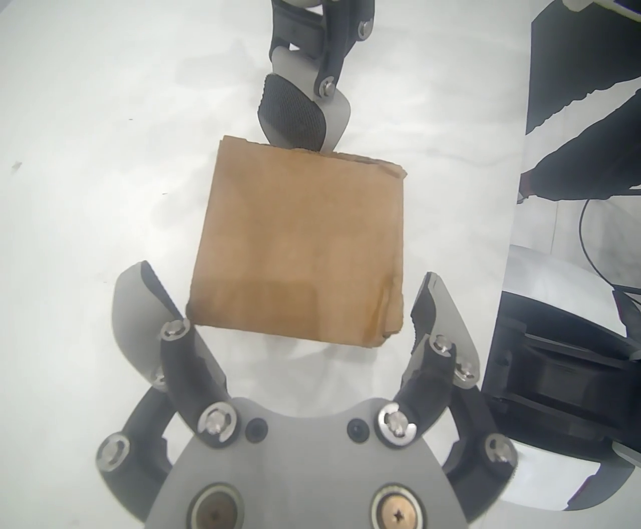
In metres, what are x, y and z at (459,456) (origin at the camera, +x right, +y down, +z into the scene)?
(0.042, 0.054, 0.064)

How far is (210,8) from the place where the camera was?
218 millimetres

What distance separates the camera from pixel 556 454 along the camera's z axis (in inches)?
18.52

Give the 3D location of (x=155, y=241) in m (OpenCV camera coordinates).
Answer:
(-0.117, -0.017, 0.176)

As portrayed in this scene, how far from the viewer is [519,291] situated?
0.53m

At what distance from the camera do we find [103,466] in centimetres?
5.6

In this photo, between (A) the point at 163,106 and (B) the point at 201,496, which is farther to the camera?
(A) the point at 163,106

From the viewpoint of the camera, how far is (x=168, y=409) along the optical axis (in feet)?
0.23

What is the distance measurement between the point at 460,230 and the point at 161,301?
0.690 ft

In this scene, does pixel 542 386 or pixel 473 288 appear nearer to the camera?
pixel 473 288

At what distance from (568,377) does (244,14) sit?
0.89 m

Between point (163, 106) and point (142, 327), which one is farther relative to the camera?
point (163, 106)

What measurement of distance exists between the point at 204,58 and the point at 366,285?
0.25 metres

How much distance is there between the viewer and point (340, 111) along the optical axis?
115mm

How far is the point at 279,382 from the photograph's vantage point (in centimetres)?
16.5

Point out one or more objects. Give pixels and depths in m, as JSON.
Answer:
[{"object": "carton", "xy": [300, 250], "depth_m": 0.108}]

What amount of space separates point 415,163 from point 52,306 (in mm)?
304

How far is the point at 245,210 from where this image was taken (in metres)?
0.11
